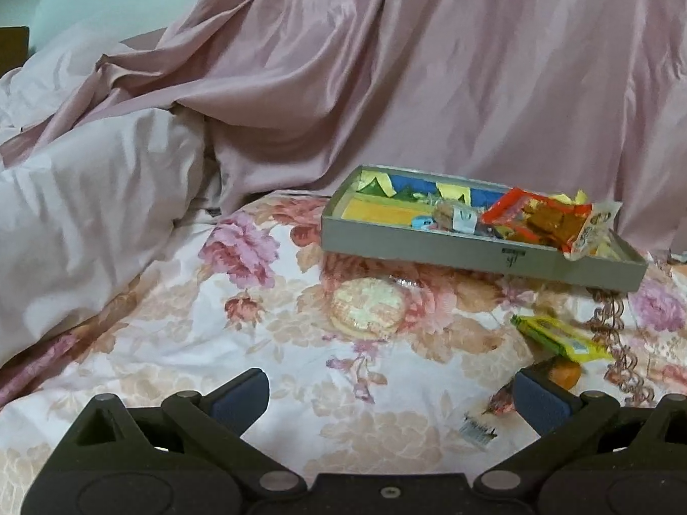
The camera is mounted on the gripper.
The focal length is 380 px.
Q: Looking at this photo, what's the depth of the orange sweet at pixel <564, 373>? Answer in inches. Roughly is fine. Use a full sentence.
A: The range from the camera to the orange sweet at pixel <564, 373> is 12 in.
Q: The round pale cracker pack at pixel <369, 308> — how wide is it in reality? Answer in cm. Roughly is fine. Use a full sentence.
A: The round pale cracker pack at pixel <369, 308> is roughly 7 cm across.
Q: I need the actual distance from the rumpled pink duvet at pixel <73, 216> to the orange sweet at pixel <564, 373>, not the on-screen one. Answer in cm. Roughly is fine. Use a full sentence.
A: The direct distance between the rumpled pink duvet at pixel <73, 216> and the orange sweet at pixel <564, 373> works out to 46 cm.
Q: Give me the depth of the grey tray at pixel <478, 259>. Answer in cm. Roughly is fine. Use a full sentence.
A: From the lens, the grey tray at pixel <478, 259> is about 35 cm away.
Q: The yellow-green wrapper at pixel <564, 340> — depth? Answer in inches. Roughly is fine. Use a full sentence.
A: The camera is separated from the yellow-green wrapper at pixel <564, 340> by 12 in.
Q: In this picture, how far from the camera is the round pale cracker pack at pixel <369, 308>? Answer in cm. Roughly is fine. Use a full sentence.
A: The estimated depth of the round pale cracker pack at pixel <369, 308> from the camera is 36 cm.
